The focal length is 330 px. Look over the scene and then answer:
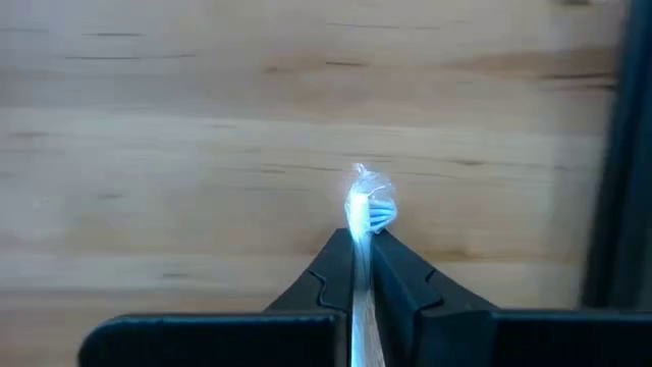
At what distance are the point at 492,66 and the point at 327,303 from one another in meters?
0.092

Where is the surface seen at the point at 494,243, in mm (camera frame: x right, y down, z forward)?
(57, 21, 115)

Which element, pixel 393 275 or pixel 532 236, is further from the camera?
pixel 532 236

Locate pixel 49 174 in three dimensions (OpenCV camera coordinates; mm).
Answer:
(-91, -3, 105)

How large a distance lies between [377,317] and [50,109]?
0.117 metres

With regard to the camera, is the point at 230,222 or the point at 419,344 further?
the point at 230,222

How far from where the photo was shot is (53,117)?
4.03 inches

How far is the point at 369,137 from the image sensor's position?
10.8cm

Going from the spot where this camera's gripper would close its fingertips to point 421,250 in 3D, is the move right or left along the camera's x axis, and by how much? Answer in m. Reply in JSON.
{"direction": "right", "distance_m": 0.020}

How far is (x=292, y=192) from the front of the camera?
0.109 meters

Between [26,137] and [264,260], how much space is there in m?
0.084

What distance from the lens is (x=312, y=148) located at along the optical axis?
0.108m

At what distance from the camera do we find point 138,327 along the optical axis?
3.4 cm

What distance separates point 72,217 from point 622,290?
0.185 m

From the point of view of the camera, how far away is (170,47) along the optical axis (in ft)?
0.333

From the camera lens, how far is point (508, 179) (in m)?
0.112

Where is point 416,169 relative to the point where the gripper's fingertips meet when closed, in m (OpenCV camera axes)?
(0.017, -0.023, 0.001)

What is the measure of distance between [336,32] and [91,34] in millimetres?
75

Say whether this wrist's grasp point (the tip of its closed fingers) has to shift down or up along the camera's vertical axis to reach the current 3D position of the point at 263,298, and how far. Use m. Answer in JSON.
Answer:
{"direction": "down", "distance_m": 0.021}

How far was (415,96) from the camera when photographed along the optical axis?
107 mm

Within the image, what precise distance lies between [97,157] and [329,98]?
0.251 ft

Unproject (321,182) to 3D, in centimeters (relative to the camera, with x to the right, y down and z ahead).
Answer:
(-0.4, 0.0, 10.9)

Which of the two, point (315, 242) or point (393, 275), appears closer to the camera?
point (393, 275)

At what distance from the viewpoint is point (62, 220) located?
0.351 feet

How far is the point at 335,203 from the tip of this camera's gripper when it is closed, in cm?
1.5
